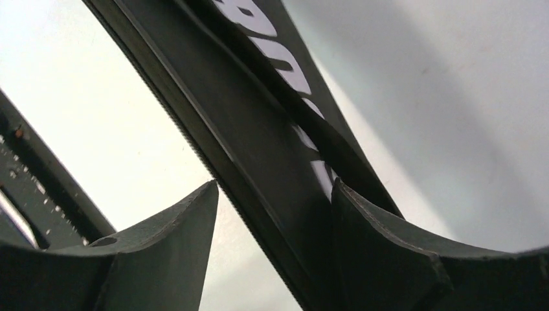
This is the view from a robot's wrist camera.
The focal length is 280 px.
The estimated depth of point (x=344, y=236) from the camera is 122 mm.
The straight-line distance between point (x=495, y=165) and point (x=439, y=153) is 60 mm.
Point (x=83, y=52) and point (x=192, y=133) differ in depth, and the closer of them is point (x=192, y=133).
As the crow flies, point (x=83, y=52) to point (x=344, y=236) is 362 mm.
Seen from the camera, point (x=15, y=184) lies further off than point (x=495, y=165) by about 49 mm.
